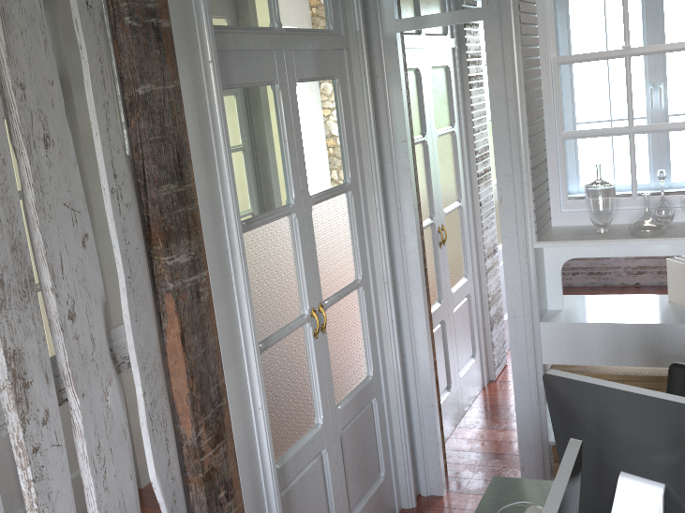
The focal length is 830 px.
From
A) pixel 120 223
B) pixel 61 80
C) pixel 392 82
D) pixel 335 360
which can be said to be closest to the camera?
pixel 120 223

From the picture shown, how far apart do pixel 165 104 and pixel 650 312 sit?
89.1 inches

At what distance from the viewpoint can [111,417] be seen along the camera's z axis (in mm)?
2093

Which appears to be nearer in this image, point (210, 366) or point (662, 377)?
point (210, 366)

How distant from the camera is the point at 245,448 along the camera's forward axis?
2.57 meters

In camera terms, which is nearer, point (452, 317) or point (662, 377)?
point (662, 377)

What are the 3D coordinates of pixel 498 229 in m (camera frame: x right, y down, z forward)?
(1.07, -0.18, 5.68)

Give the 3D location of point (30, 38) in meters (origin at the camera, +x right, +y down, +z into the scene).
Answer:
(-0.70, -0.49, 1.87)

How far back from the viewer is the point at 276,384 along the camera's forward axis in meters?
2.88

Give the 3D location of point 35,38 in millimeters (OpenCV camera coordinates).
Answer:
(-695, -493, 1884)

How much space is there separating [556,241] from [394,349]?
85 centimetres

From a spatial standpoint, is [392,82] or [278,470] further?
[392,82]

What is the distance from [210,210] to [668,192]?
82.8 inches

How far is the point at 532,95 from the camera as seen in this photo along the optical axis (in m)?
3.44

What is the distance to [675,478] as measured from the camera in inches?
69.4

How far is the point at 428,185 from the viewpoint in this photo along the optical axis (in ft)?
14.3

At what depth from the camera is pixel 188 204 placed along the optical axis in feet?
7.64

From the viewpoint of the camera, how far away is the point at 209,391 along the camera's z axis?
2404 mm

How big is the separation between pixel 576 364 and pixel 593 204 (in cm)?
68

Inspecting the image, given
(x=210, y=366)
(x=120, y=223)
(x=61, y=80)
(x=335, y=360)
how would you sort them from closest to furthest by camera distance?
1. (x=120, y=223)
2. (x=210, y=366)
3. (x=335, y=360)
4. (x=61, y=80)

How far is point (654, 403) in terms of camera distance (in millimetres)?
1750

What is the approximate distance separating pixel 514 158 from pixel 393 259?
28.4 inches

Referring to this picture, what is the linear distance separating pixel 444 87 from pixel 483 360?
170 centimetres
